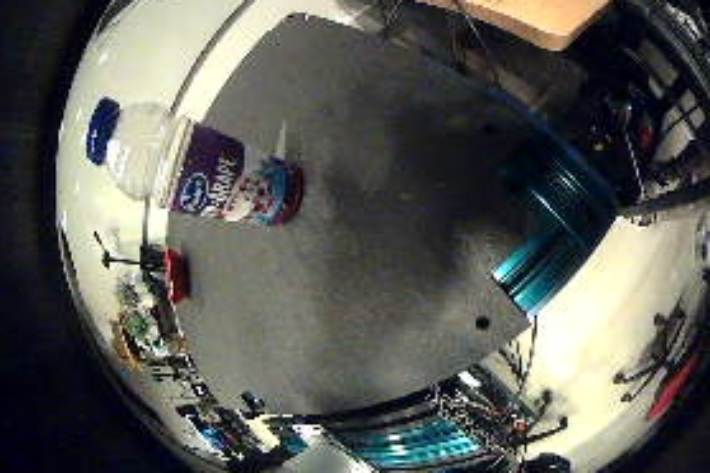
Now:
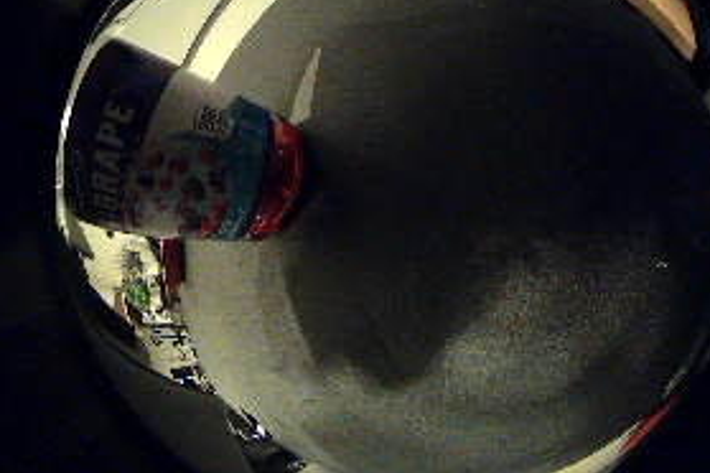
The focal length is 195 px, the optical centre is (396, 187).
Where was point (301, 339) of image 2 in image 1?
[283, 258]
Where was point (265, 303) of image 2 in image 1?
[265, 250]
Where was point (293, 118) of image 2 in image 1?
[278, 152]
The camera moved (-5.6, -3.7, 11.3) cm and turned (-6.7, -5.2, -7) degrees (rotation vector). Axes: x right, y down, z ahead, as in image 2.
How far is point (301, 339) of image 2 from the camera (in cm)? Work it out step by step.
In image 1: (283, 258)
Lens distortion: too large to triangulate
Depth by eye ≈ 7.2 cm
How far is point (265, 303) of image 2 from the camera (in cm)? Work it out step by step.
In image 1: (265, 250)
Lens distortion: too large to triangulate
Depth by eye ≈ 8.7 cm
